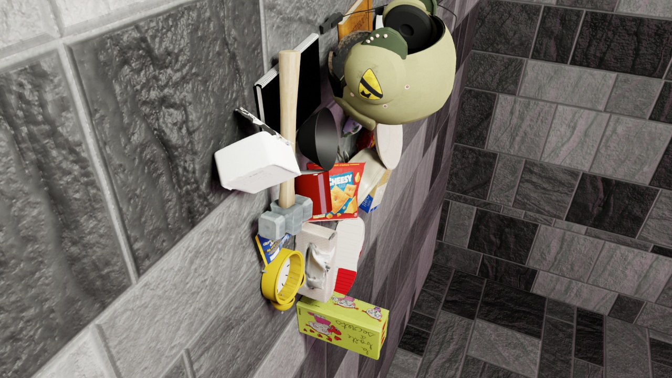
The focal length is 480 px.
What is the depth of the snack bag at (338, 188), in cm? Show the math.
Edges: (337, 162), (336, 220)
Actual size: about 12.8 cm
Size in the image = sqrt((337 - 336)^2 + (220 - 162)^2) = 58 px
Distance = focal length * actual size / size in the image = 480 * 12.8 / 58 = 105.9 cm
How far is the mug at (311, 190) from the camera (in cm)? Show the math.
Edges: (313, 174), (313, 216)
Actual size: about 8.5 cm
Size in the image = 216 - 174 = 42 px
Distance = focal length * actual size / size in the image = 480 * 8.5 / 42 = 97.1 cm
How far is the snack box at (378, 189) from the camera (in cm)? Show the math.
Edges: (391, 171), (361, 209)
Actual size: about 13.9 cm
Size in the image = sqrt((391 - 361)^2 + (209 - 171)^2) = 48 px
Distance = focal length * actual size / size in the image = 480 * 13.9 / 48 = 139.0 cm
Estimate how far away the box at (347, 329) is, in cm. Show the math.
Edges: (295, 304), (386, 335)
Actual size: about 24.1 cm
Size in the image = sqrt((386 - 295)^2 + (335 - 304)^2) = 96 px
Distance = focal length * actual size / size in the image = 480 * 24.1 / 96 = 120.5 cm
